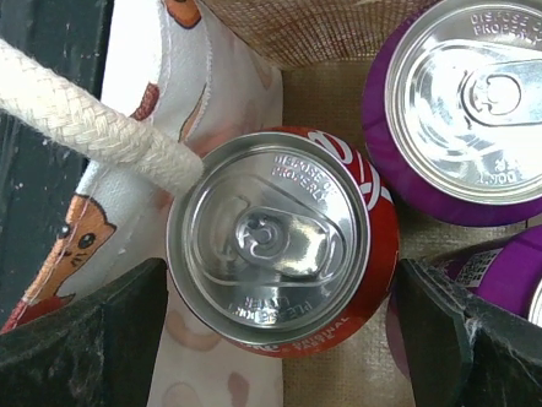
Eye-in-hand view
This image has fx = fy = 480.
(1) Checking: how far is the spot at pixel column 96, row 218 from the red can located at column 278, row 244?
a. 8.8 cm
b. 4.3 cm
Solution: b
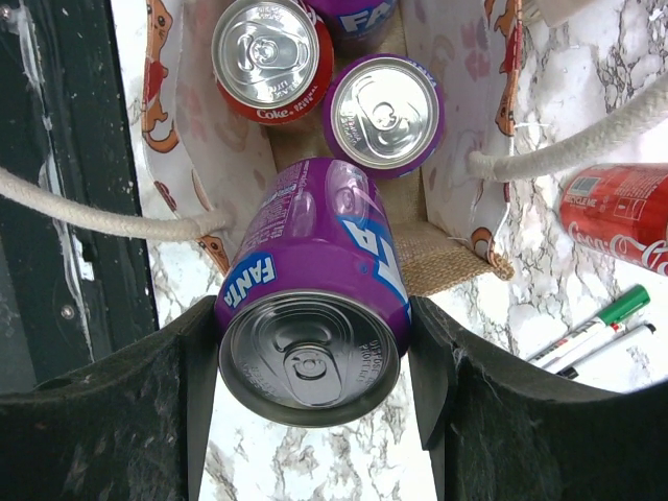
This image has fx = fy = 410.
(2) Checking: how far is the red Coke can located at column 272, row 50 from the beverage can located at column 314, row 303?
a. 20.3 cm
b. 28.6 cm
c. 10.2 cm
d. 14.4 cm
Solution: d
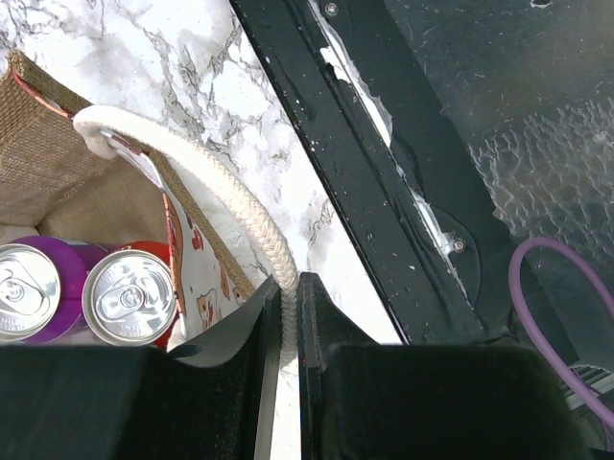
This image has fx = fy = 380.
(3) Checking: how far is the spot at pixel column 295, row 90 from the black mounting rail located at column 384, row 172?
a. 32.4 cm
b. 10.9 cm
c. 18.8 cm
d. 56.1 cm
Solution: b
